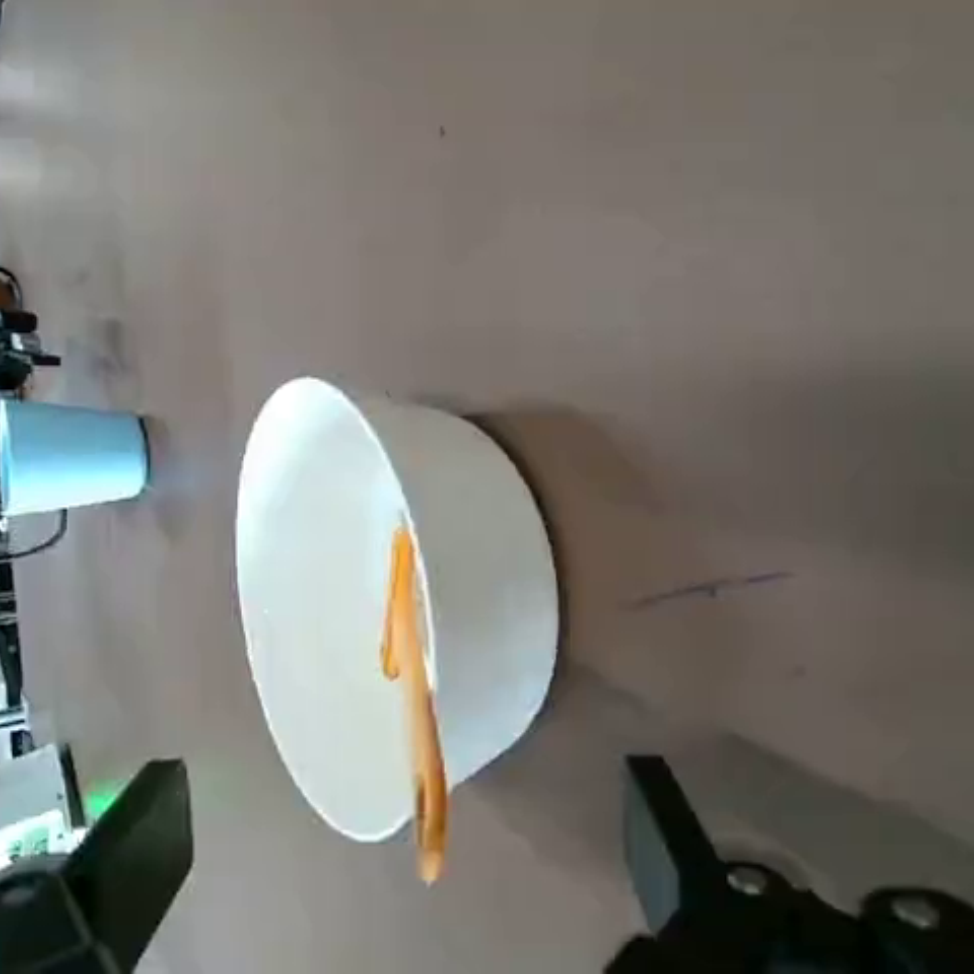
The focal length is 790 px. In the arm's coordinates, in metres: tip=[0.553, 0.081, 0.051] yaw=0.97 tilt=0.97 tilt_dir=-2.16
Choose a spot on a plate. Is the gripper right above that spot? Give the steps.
Plate: at (506, 587)
Spot straight below the gripper: (604, 705)
Error right in the picture ~ -0.007 m
Error up in the picture ~ 0.030 m
Picture right, in the arm's axes = (cos(yaw), sin(yaw)) = (cos(0.97), sin(0.97)) = (0.565, 0.825)
Picture up, in the arm's axes = (-sin(yaw), cos(yaw)) = (-0.825, 0.565)
Move = error right * picture right + error up * picture up = -0.007 * (0.565, 0.825) + 0.030 * (-0.825, 0.565) = (-0.029, 0.011) m
Target = tip + move = (0.553, 0.081) + (-0.029, 0.011) = (0.524, 0.092) m
Distance to move = sqrt((-0.029)**2 + 0.011**2) = 0.031 m
Lined up (within 0.02 m)? 0.031 >= 0.02, so no
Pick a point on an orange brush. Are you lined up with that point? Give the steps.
Orange brush: at (419, 711)
Spot straight below the gripper: (604, 705)
Error right in the picture ~ 0.004 m
Error up in the picture ~ 0.012 m
Picture right, in the arm's axes = (cos(yaw), sin(yaw)) = (cos(0.97), sin(0.97)) = (0.565, 0.825)
Picture up, in the arm's axes = (-sin(yaw), cos(yaw)) = (-0.825, 0.565)
Move = error right * picture right + error up * picture up = 0.004 * (0.565, 0.825) + 0.012 * (-0.825, 0.565) = (-0.008, 0.010) m
Target = tip + move = (0.553, 0.081) + (-0.008, 0.010) = (0.545, 0.091) m
Distance to move = sqrt((-0.008)**2 + 0.010**2) = 0.013 m
Lined up (within 0.02 m)? 0.013 < 0.02, so yes
